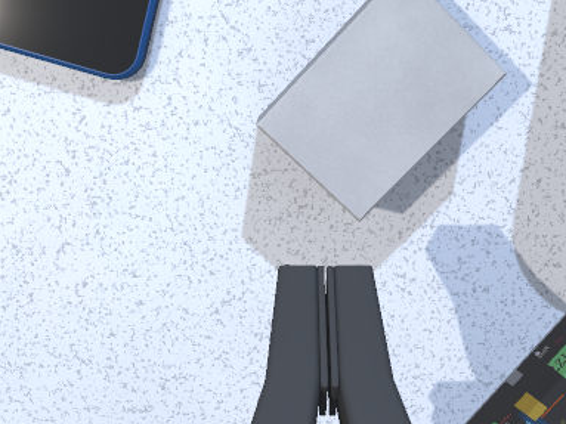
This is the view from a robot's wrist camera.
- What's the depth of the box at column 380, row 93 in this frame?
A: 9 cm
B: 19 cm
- B: 19 cm
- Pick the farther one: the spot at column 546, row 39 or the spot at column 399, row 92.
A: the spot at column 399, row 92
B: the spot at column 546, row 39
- B: the spot at column 546, row 39
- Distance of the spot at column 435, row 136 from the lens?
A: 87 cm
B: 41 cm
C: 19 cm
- C: 19 cm
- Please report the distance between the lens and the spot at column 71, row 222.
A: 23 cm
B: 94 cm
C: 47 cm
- A: 23 cm
